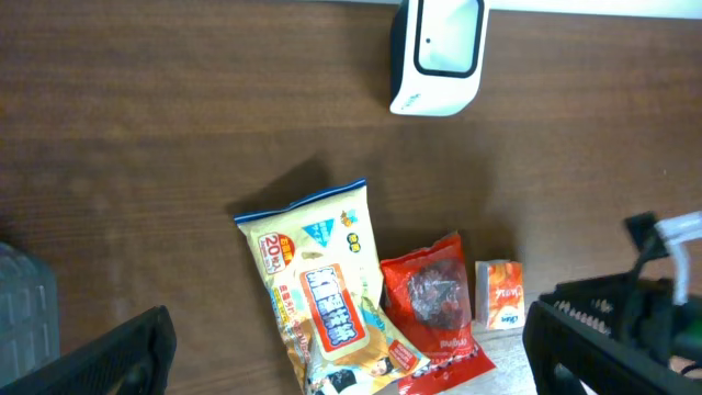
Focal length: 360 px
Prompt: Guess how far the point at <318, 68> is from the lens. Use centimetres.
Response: That's 41.1 centimetres.

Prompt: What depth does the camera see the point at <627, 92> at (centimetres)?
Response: The depth is 52.4 centimetres.

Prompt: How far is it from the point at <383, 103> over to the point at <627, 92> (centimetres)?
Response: Around 38.8 centimetres.

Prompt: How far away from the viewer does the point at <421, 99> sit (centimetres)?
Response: 39.1 centimetres or so.

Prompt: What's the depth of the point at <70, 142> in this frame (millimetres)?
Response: About 344 millimetres from the camera.

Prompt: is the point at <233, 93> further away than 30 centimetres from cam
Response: Yes

